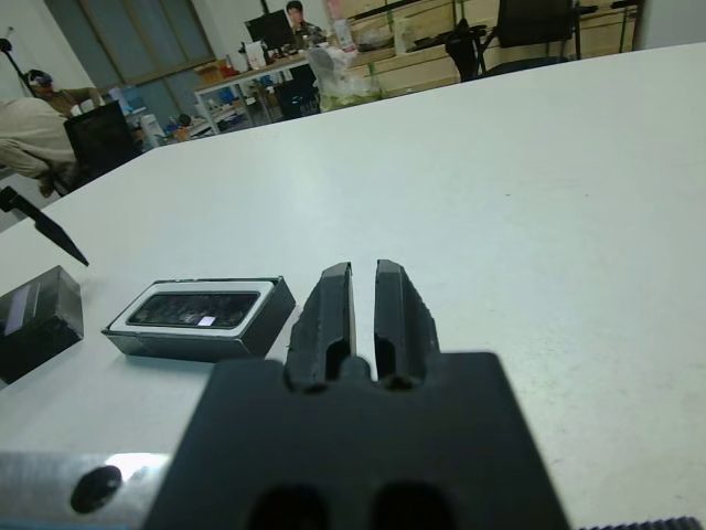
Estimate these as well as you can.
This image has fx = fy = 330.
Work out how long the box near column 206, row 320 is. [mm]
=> Lengthwise, the box near column 206, row 320 comes in at around 111 mm.
